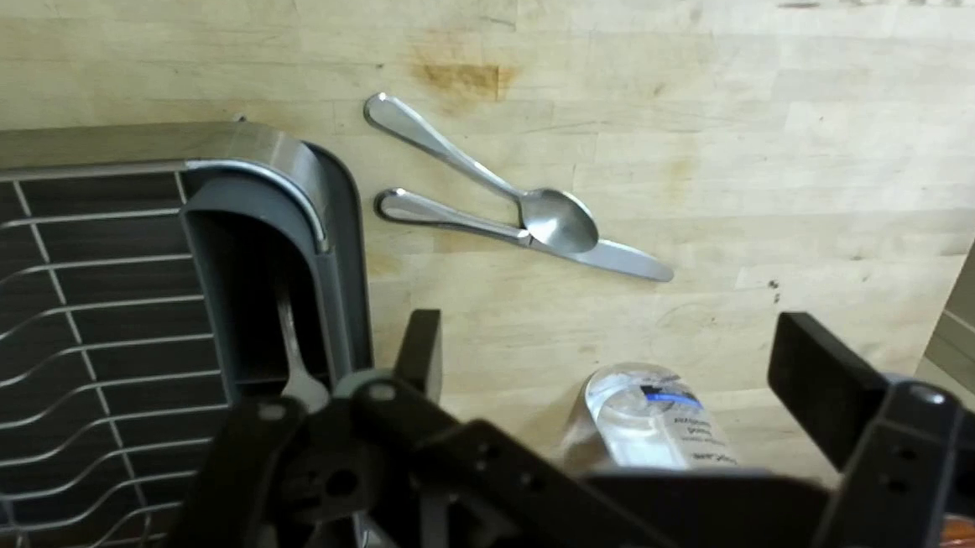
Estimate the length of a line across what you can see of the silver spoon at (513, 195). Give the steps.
Actual span ≈ 20.0 cm
Opposite edges: (364, 113), (597, 241)
Span in the image = √((597 − 364)² + (241 − 113)²) = 266 px
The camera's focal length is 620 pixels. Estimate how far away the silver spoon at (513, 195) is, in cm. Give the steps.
Depth = focal length × actual span ÷ span in the image = 620 × 20.0 ÷ 266 = 46.6 cm
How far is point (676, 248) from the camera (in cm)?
50.5
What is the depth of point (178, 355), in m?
0.425
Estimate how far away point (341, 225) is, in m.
0.389
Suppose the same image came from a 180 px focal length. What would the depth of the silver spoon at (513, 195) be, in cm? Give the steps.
Depth = focal length × actual span ÷ span in the image = 180 × 20.0 ÷ 266 = 13.5 cm
